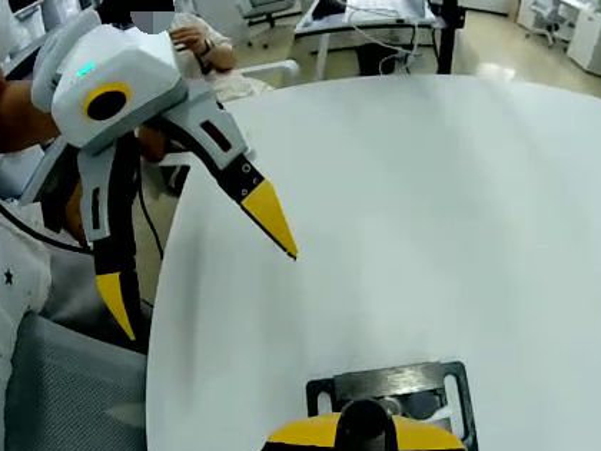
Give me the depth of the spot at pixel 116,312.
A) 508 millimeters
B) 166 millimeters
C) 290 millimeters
B)
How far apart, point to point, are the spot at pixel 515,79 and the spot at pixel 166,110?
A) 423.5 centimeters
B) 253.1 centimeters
B)
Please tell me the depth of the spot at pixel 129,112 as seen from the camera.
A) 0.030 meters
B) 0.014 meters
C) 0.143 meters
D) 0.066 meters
C)
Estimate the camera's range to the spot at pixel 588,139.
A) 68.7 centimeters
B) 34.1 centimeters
B)
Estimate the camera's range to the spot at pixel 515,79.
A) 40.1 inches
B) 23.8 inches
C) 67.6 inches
C)
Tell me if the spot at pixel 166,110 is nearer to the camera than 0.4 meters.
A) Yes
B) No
A)
